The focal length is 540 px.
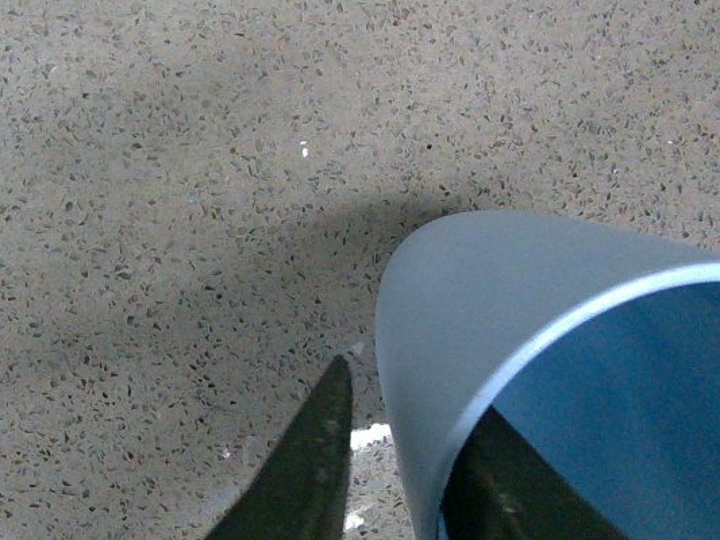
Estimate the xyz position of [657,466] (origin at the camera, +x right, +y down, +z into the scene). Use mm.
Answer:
(68, 45, 124)

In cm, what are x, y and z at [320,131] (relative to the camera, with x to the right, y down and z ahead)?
(-1.3, -4.7, 18.3)

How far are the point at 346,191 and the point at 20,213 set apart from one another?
0.346ft

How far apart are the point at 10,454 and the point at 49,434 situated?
0.043ft

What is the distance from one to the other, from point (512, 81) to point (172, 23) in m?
0.12

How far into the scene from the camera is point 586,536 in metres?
0.06

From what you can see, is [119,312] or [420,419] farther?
[119,312]

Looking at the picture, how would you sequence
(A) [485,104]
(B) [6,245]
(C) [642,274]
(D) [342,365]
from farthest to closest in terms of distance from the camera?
(A) [485,104]
(B) [6,245]
(D) [342,365]
(C) [642,274]

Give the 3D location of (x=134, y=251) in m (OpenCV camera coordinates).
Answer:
(-0.073, -0.006, 0.171)

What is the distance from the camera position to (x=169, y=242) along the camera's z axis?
0.569ft

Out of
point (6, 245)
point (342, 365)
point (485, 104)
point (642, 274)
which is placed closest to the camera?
point (642, 274)

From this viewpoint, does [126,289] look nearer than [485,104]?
Yes

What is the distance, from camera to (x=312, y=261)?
7.09 inches

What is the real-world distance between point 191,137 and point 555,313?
5.60 inches

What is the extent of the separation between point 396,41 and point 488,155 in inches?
2.02

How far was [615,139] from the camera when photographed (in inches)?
7.84

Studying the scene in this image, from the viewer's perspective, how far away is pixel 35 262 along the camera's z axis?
0.17 meters

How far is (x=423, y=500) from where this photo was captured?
0.08 metres

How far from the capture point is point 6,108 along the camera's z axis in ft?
0.55

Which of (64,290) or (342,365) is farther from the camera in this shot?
(64,290)

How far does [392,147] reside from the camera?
0.19 meters

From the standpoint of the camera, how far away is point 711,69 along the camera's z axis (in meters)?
0.21

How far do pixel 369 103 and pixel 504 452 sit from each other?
5.50 inches
